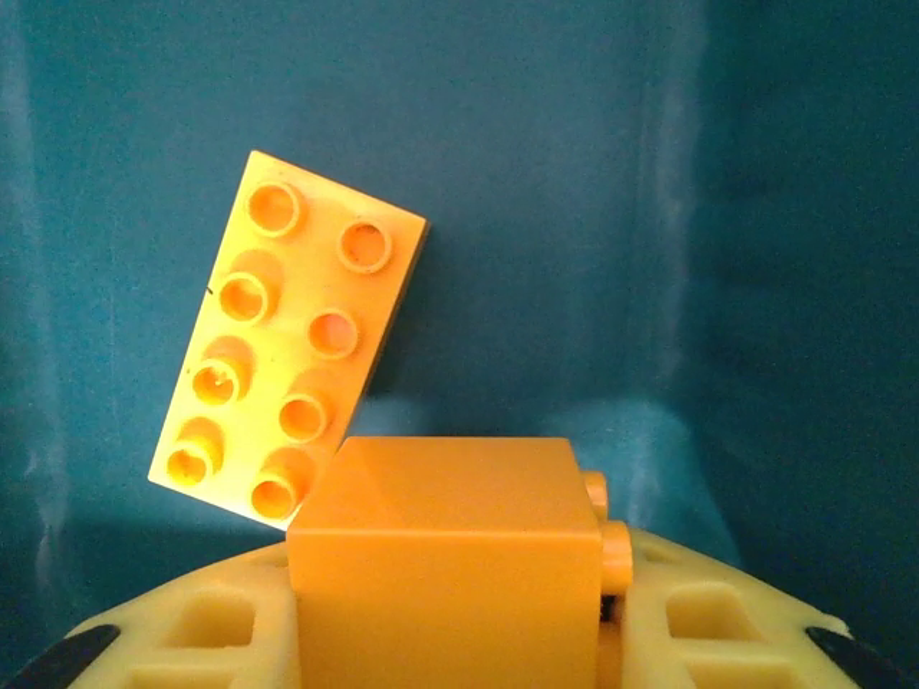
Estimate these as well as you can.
What would the flat orange eight-stud brick at (289,352) measure tip to tip? Measure in centimetres.
6.3 centimetres
Do you know how wide the flat orange eight-stud brick at (289,352) is? Measure in centimetres.
3.2 centimetres
Of the two, the flat orange eight-stud brick at (289,352) and the small orange-yellow plastic brick at (447,561), which is closest to the camera?
the small orange-yellow plastic brick
